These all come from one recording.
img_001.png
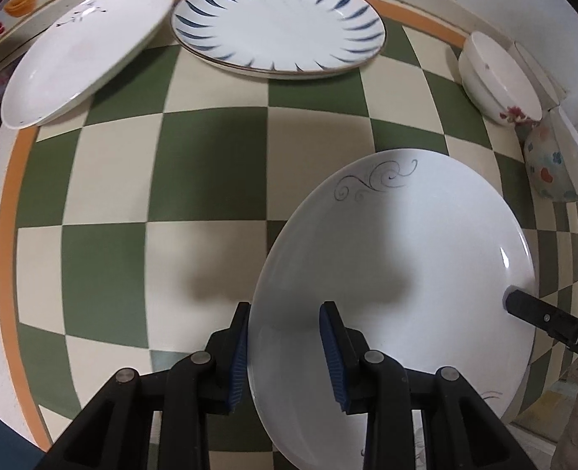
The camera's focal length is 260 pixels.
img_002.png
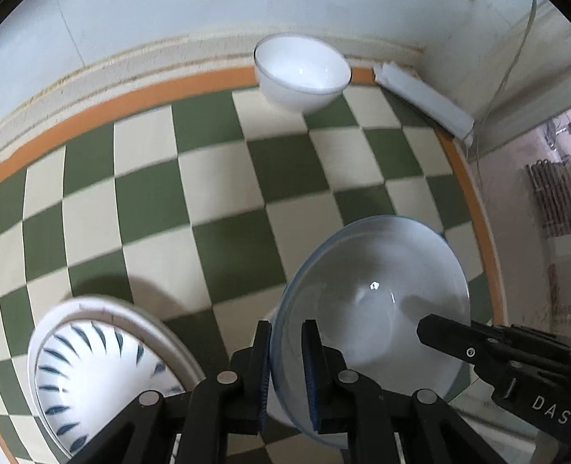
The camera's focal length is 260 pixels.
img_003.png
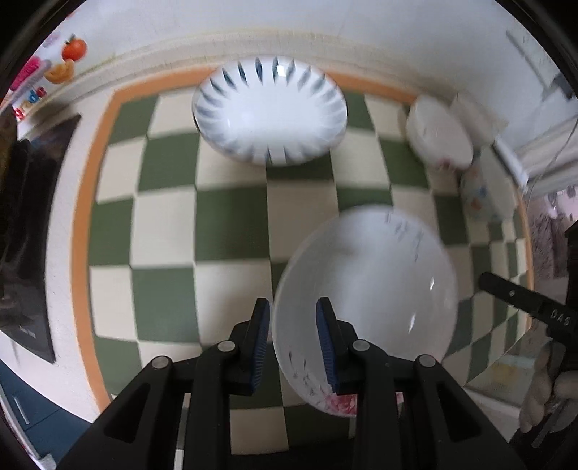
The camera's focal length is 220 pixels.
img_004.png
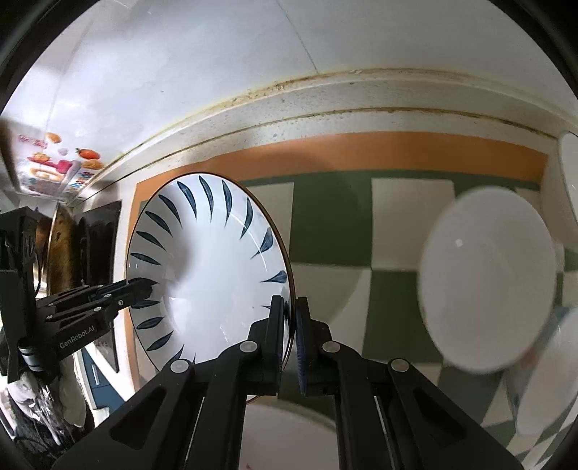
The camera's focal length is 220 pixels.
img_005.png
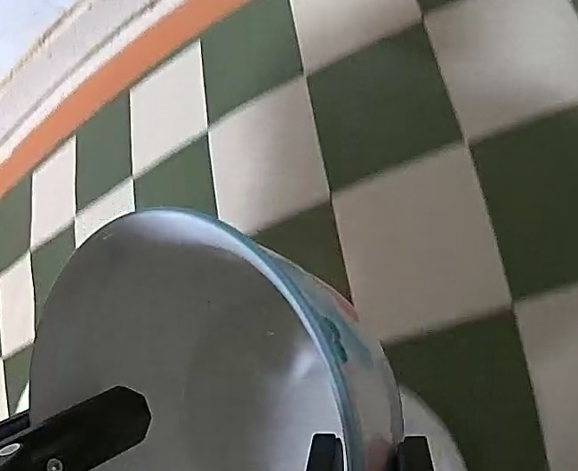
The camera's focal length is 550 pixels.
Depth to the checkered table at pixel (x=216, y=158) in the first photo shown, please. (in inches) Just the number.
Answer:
6.8
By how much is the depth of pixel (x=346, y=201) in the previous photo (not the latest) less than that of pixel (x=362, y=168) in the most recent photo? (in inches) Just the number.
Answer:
3.5
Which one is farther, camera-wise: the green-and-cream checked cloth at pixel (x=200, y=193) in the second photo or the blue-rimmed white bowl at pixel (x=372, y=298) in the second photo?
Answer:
green-and-cream checked cloth
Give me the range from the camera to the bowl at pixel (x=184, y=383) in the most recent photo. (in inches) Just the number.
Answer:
6.8
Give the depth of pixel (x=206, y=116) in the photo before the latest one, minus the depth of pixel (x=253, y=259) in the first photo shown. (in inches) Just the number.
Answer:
1.9
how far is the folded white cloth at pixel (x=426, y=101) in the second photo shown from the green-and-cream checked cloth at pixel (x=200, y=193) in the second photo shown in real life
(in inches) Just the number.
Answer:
14.6
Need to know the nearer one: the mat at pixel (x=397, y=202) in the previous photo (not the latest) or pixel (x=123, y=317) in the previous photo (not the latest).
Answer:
mat at pixel (x=397, y=202) in the previous photo (not the latest)
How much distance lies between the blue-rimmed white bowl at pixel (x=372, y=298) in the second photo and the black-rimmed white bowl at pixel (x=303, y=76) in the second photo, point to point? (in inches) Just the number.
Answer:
10.8
